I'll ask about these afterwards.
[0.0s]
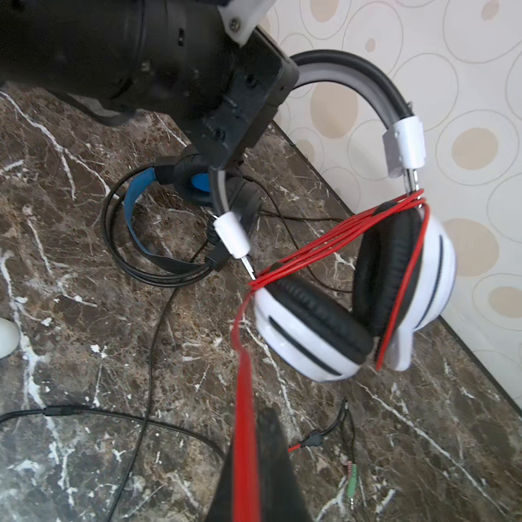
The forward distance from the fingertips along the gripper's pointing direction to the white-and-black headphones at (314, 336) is 94 millimeters.
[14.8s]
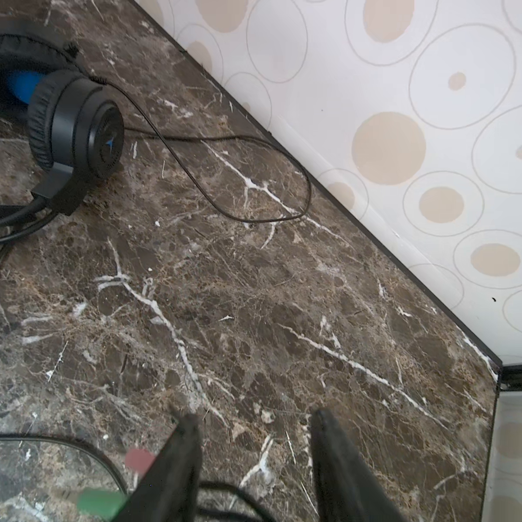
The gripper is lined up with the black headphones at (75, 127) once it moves 162 millimeters left and 66 millimeters up.
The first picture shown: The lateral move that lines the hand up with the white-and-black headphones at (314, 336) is 41 millimeters right.
